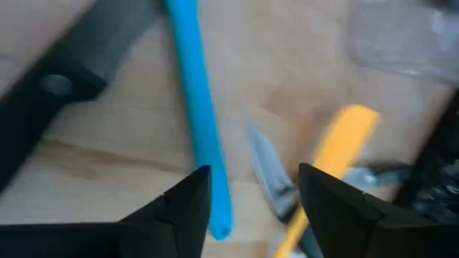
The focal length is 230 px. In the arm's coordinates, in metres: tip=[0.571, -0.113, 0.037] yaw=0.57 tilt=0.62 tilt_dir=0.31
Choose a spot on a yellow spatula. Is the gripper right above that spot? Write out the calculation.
Yellow spatula: pixel (354, 122)
Spot straight below the gripper: (225, 150)
Error right in the image ≈ 0.090 m
Error up in the image ≈ 0.001 m
Image right, in the arm's axes = (cos(yaw), sin(yaw)) = (cos(0.57), sin(0.57)) = (0.842, 0.540)
Image up, in the arm's axes = (-sin(yaw), cos(yaw)) = (-0.540, 0.842)
Move = error right × image right + error up × image up = 0.090 × (0.842, 0.540) + 0.001 × (-0.540, 0.842) = (0.075, 0.049) m
Target = tip + move = (0.571, -0.113) + (0.075, 0.049) = (0.646, -0.064) m
Length of the move = √(0.075² + 0.049²) = 0.090 m
Lined up (within 0.02 m)? 0.090 ≥ 0.02, so no
